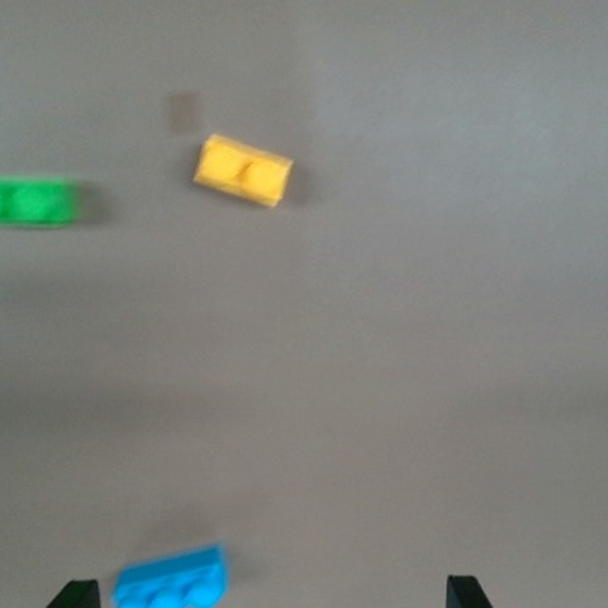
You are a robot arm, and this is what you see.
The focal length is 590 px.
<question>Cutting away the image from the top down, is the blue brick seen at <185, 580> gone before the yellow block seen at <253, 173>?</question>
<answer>no</answer>
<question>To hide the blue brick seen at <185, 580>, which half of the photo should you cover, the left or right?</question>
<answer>left</answer>
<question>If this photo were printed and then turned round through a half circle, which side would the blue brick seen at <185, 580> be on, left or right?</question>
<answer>right</answer>
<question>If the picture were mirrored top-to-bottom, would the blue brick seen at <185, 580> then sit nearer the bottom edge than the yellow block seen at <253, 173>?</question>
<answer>no</answer>
